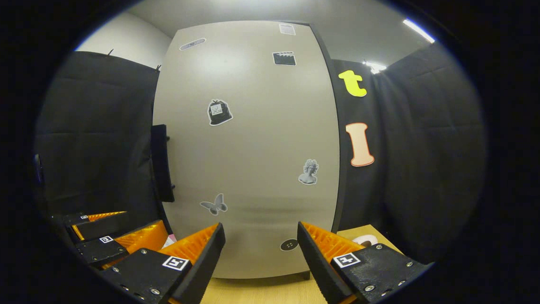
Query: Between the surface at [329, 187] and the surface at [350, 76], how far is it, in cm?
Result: Roughly 104.8 centimetres.
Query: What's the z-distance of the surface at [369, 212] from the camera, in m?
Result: About 0.696 metres.
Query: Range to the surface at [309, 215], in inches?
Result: Somewhere near 10.1 inches.
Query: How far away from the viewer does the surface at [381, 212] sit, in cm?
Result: 68.1 centimetres.
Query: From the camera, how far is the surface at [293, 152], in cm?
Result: It's about 25.0 centimetres away.
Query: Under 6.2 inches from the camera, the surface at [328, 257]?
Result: yep
